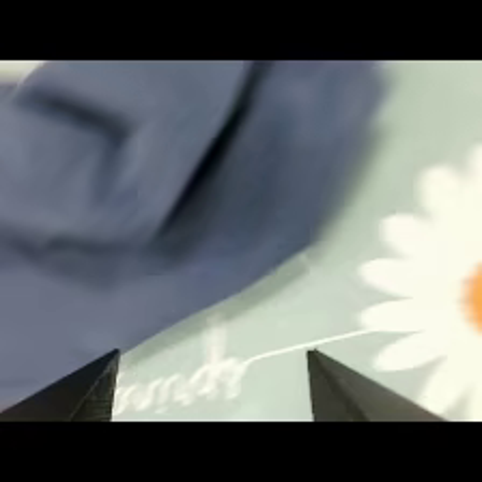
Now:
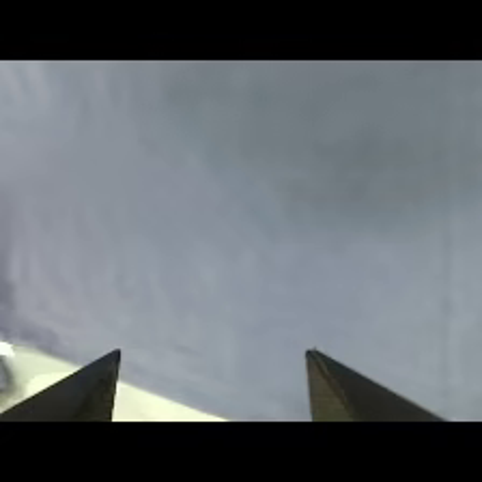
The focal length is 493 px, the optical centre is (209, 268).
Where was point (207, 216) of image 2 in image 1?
[87, 323]
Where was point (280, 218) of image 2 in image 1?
[141, 314]
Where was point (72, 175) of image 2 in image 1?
out of view
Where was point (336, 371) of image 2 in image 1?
on the gripper
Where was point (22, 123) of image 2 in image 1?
out of view
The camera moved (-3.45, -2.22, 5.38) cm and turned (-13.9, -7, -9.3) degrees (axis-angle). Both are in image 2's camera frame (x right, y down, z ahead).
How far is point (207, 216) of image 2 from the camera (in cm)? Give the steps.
In image 1: (87, 323)
Lens distortion: small
With the camera's turn undone = (87, 323) rotated by (13.9, 7, 9.3) degrees = (151, 188)
Shift in x = 151 - 207 = -56 px
Pixels from centre = 151 - 209 = -58 px
Depth = (focal length * move right - pixels from centre * move ahead) / shift = (493 * (-3.45) - (-58) * 5.38) / (-56) = (-1700.85 - (-312.04)) / (-56) = -1388.81 / (-56) = 24.8 cm
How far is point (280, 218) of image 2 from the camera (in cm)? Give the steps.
In image 1: (141, 314)
Lens distortion: small
With the camera's turn undone = (141, 314) rotated by (13.9, 7, 9.3) degrees = (205, 187)
Shift in x = 205 - 280 = -75 px
Pixels from centre = 205 - 209 = -4 px
Depth = (focal length * move right - pixels from centre * move ahead) / shift = (493 * (-3.45) - (-4) * 5.38) / (-75) = (-1700.85 - (-21.52)) / (-75) = -1679.33 / (-75) = 22.4 cm
